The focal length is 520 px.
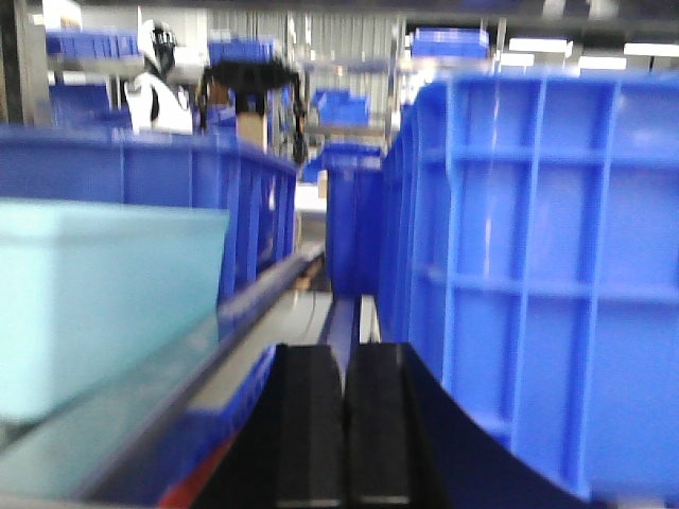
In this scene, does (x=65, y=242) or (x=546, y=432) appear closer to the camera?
(x=546, y=432)

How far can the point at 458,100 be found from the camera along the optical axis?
0.666 ft

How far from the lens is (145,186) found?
488 millimetres

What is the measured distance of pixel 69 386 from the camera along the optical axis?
0.861 feet

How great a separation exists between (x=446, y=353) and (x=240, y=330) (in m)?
0.216

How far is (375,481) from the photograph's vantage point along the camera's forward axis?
7.4 centimetres

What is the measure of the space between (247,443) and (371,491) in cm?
2.0

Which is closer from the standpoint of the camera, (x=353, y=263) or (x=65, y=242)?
(x=65, y=242)

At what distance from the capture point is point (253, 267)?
1.992 ft

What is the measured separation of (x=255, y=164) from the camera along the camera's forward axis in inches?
23.40

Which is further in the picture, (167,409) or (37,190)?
(37,190)

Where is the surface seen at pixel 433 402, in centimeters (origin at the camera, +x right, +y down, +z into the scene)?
(1.6, 2.8, 8.9)

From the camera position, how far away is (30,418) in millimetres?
248

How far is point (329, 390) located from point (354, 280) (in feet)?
1.846

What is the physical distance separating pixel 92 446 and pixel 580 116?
232mm

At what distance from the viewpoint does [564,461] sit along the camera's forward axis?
217mm

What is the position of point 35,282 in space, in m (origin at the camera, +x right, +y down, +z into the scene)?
(-0.137, 0.020, 0.240)
